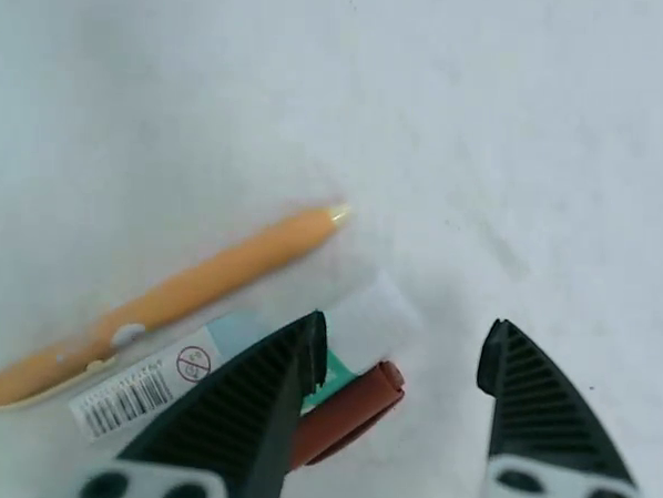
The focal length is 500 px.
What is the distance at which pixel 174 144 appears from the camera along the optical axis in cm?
15.2

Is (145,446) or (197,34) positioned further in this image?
(197,34)

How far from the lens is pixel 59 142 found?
0.522 ft

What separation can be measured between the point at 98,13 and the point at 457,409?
0.158 metres

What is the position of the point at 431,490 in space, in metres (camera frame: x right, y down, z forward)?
(0.030, 0.073, 0.154)

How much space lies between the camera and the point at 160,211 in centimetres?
15.7

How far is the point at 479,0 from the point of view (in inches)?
5.13

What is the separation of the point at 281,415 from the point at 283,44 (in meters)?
0.099

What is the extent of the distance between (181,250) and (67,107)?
56mm

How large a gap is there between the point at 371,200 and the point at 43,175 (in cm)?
10.6

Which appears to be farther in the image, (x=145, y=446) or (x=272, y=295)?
(x=272, y=295)

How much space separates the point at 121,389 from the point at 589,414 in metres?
0.121

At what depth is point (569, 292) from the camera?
13.9 cm

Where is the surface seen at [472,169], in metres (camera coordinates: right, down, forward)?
(0.039, -0.022, 0.138)

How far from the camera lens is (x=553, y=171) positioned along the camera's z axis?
13.5cm

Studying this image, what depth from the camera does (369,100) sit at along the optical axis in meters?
0.140

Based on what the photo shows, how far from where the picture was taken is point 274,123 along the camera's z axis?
0.480ft

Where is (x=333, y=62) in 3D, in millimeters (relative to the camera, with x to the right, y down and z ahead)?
(0, -52, 140)

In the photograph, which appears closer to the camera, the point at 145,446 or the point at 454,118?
the point at 145,446

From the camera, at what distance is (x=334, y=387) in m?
0.145

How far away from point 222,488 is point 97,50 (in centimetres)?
13.4
